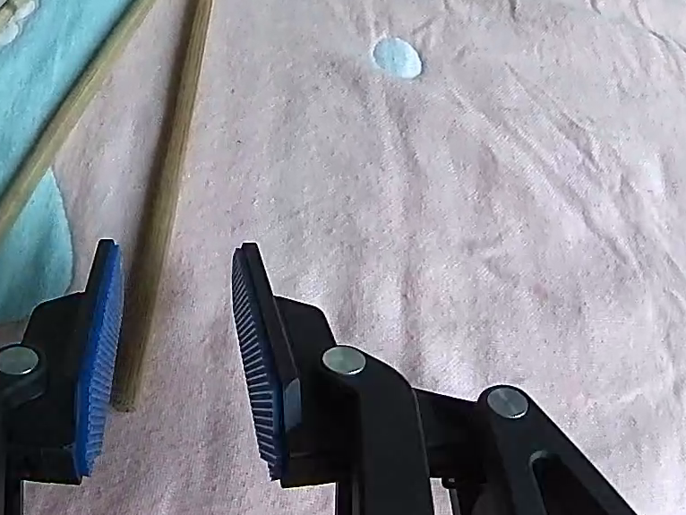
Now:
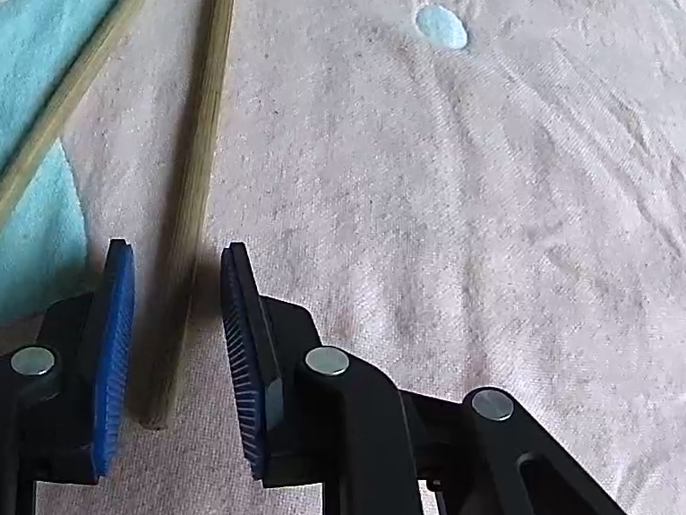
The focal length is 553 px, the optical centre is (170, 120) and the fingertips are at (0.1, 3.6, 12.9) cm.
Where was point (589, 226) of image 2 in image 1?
[530, 237]
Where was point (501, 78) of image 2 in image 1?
[449, 104]
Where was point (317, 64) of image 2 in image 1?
[277, 98]
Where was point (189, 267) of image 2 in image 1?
[156, 279]
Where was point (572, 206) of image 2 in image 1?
[513, 220]
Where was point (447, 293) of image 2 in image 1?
[386, 298]
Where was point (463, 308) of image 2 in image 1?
[401, 312]
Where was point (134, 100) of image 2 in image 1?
[115, 133]
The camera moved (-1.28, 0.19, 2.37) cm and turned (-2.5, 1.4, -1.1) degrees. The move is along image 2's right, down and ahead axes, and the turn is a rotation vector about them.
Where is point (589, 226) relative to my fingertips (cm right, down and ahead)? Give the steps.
In image 1: (530, 237)
Lens distortion: too large to triangulate
Depth by eye: about 12.2 cm
Right of the camera: about 12.0 cm
Down from the camera: about 3.0 cm
Offset = (right, down, depth) - fingertips = (12.0, 3.0, 12.2) - (0.1, 3.6, 12.9) = (11.9, -0.6, -0.7) cm
If I closed now, would that point be between the fingertips? no
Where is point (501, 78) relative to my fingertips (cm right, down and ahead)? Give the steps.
In image 1: (449, 104)
Lens distortion: too large to triangulate
Depth by eye: about 15.7 cm
Right of the camera: about 10.8 cm
Down from the camera: about -1.4 cm
Offset = (right, down, depth) - fingertips = (10.8, -1.4, 15.7) - (0.1, 3.6, 12.9) = (10.7, -5.0, 2.8) cm
If I closed now, would that point be between the fingertips? no
